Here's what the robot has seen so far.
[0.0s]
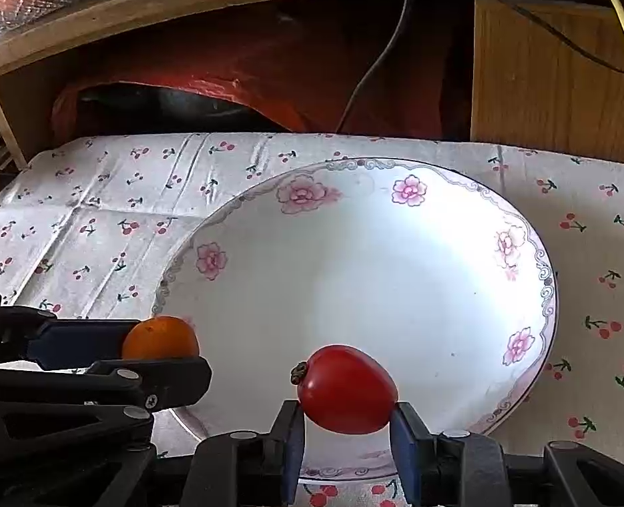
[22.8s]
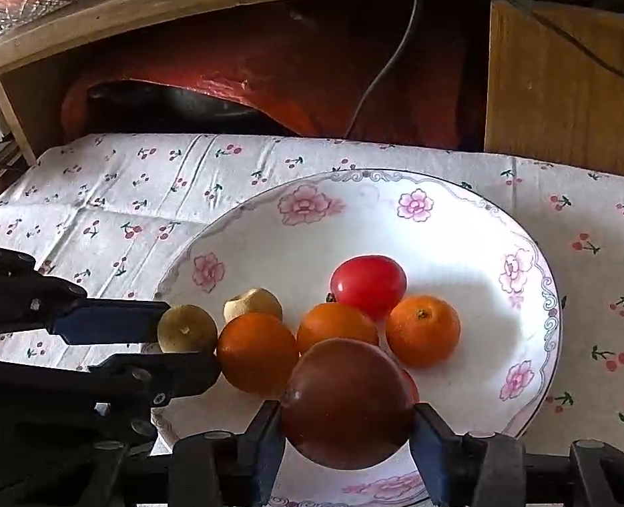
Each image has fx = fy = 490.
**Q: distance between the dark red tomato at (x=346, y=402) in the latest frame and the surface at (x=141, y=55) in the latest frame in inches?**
Best guess: 15.7 in.

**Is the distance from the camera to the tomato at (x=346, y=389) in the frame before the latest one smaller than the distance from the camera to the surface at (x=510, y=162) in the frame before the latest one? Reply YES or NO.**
YES

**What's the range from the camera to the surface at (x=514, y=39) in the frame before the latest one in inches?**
It's 10.1 in away.

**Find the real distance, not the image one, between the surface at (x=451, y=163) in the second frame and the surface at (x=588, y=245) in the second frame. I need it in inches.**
My estimate is 3.8 in.

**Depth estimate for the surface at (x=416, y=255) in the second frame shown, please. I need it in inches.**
The surface at (x=416, y=255) in the second frame shown sits about 9.8 in away.

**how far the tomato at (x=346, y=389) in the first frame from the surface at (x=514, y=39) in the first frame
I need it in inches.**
About 9.1 in, straight-line.

